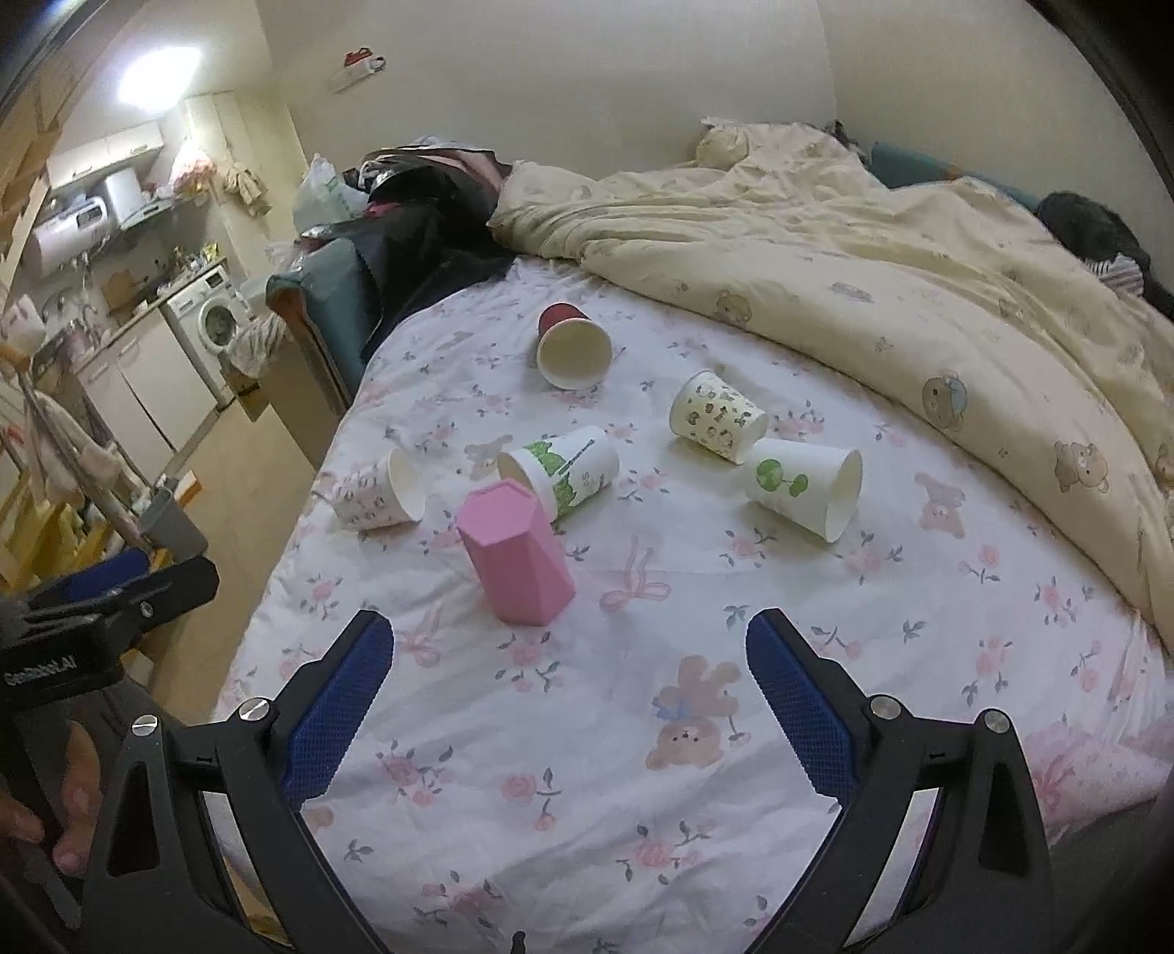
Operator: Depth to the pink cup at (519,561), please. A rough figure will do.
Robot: That's 27 cm.
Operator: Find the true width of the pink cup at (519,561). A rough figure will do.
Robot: 5 cm, roughly.
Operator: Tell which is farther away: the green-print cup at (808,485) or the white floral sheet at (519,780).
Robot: The green-print cup is the farther one.
